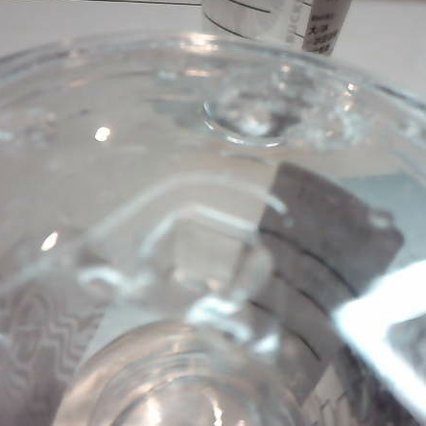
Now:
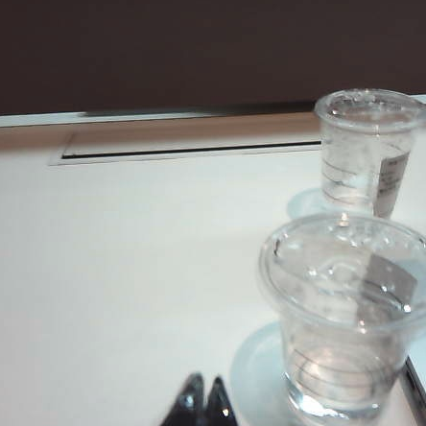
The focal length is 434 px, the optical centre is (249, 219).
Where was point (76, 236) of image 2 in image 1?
out of view
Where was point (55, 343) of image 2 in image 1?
out of view
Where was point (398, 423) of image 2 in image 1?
out of view
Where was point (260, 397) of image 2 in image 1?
out of view
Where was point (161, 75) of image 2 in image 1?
out of view
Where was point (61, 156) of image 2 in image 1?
out of view
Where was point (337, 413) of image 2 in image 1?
out of view
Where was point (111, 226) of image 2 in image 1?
out of view
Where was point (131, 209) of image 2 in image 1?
out of view
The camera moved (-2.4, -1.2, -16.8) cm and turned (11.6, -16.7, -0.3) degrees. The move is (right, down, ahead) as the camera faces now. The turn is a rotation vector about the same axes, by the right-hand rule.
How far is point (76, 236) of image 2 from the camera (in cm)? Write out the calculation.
Match in image 1: out of view, so can't triangulate
Depth ≈ 43.3 cm
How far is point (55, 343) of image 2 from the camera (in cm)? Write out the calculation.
Match in image 1: out of view, so can't triangulate
Depth ≈ 31.7 cm
